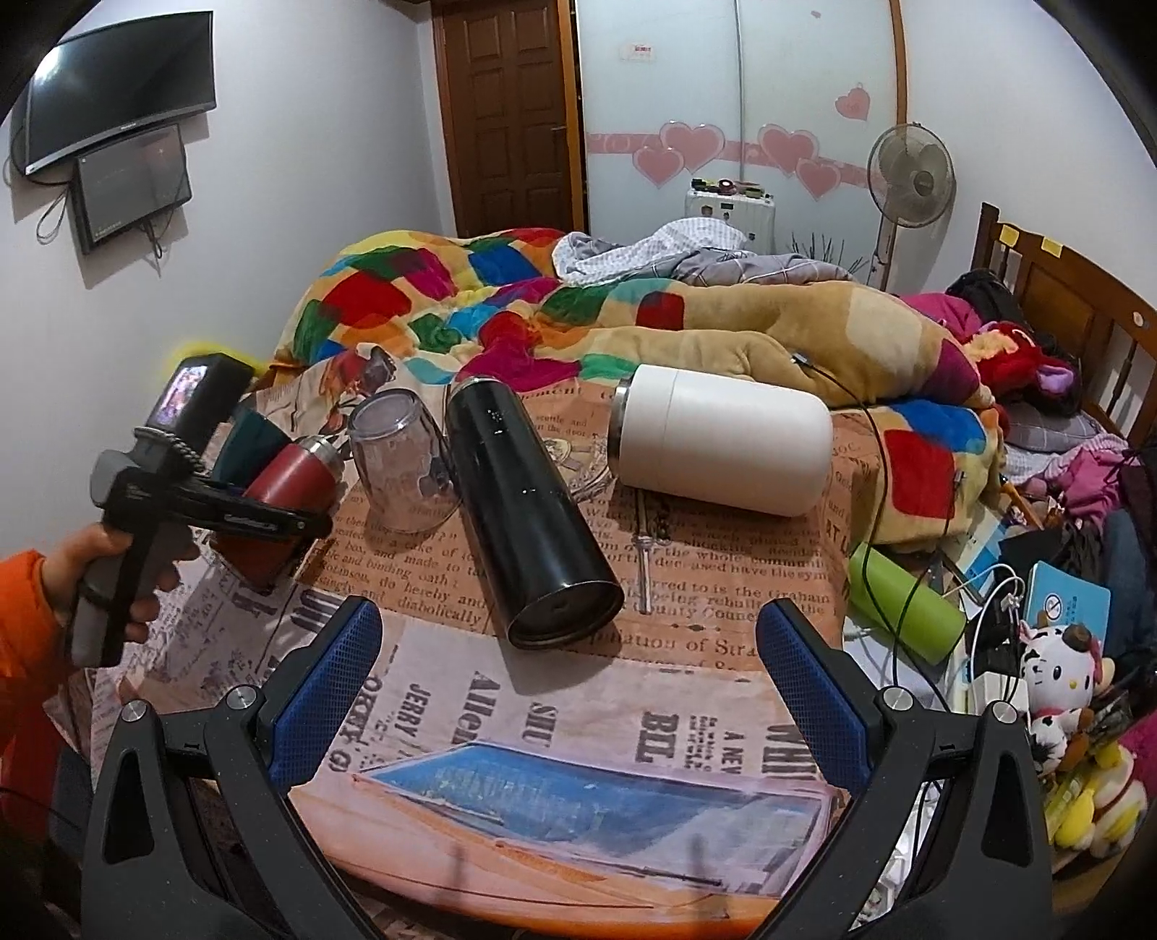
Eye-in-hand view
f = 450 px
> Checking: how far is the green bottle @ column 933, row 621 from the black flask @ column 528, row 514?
A string stretched from the green bottle to the black flask @ column 528, row 514 would measure 0.404 meters.
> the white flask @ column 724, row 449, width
Side to side, the width of the white flask @ column 724, row 449 is about 0.078 meters.
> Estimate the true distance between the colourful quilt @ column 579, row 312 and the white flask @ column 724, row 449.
The 3D distance between the colourful quilt and the white flask @ column 724, row 449 comes to 0.551 meters.
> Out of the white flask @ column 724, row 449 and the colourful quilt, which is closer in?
Between the white flask @ column 724, row 449 and the colourful quilt, the one that comes first in depth is the white flask.
